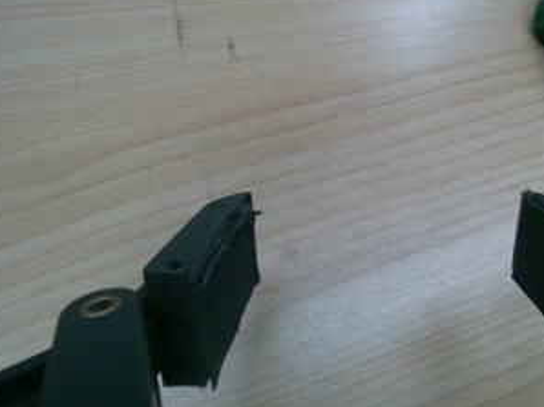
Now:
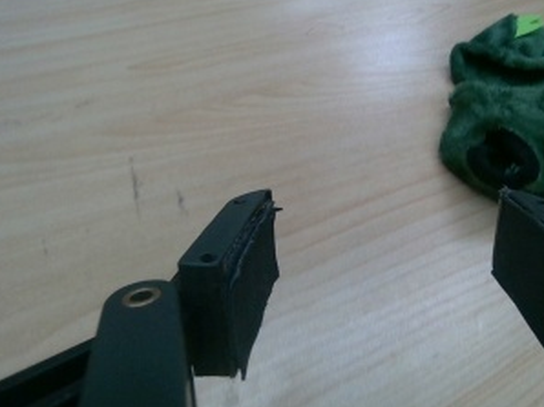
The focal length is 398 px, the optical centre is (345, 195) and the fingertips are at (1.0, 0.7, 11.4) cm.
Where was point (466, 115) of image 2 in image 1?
out of view
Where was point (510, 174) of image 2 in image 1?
out of view
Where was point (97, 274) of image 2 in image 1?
[135, 111]
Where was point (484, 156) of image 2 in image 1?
out of view
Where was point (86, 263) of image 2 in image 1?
[122, 100]
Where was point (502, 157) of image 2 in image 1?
out of view
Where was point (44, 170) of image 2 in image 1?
[76, 3]
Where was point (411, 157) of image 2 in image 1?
[497, 29]
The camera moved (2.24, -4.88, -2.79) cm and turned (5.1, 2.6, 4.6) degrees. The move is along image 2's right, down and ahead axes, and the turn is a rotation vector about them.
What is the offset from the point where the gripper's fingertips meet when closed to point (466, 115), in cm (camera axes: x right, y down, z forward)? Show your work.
Match in image 1: out of view, so can't triangulate
Depth ≈ 23.5 cm
Right of the camera = (x - centre x) × depth / focal length = (466 - 345) × 23.5 / 398 = 7.1 cm
Down from the camera = (y - centre y) × depth / focal length = (115 - 195) × 23.5 / 398 = -4.7 cm
Offset = (right, down, depth) - fingertips = (7.1, -4.7, 23.5) - (1.0, 0.7, 11.4) = (6.1, -5.4, 12.1) cm
Is that point where the fingertips would close? no
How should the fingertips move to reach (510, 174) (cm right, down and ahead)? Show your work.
Match in image 1: out of view, so can't triangulate
Depth ≈ 18.8 cm
Right of the camera = (x - centre x) × depth / focal length = (510 - 345) × 18.8 / 398 = 7.8 cm
Down from the camera = (y - centre y) × depth / focal length = (174 - 195) × 18.8 / 398 = -1.0 cm
Offset = (right, down, depth) - fingertips = (7.8, -1.0, 18.8) - (1.0, 0.7, 11.4) = (6.8, -1.7, 7.4) cm
Is that point where the fingertips would close? no
